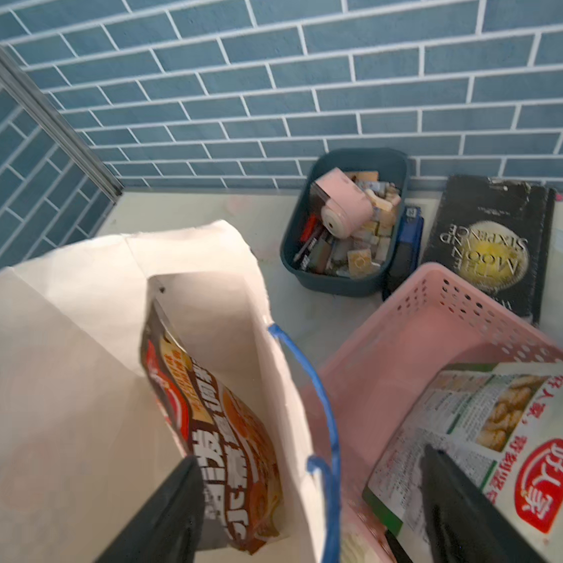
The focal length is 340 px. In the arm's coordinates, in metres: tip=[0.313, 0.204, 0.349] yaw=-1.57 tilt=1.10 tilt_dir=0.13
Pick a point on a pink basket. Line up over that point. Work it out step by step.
Pink basket: at (432, 327)
Spot straight below the gripper: (378, 512)
Offset right in the picture ~ 0.090 m
Offset up in the picture ~ 0.198 m
Picture right, in the arm's axes = (cos(yaw), sin(yaw)) = (cos(-1.57), sin(-1.57)) = (0.001, -1.000)
Picture up, in the arm's axes = (-sin(yaw), cos(yaw)) = (1.000, 0.001)
Move = offset right * picture right + offset up * picture up = 0.090 * (0.001, -1.000) + 0.198 * (1.000, 0.001) = (0.198, -0.090) m
Target = tip + move = (0.313, 0.204) + (0.198, -0.090) = (0.511, 0.114) m
Distance to move = sqrt(0.198**2 + (-0.090)**2) = 0.217 m
Lined up to begin with (within 0.02 m)? 0.217 >= 0.02, so no
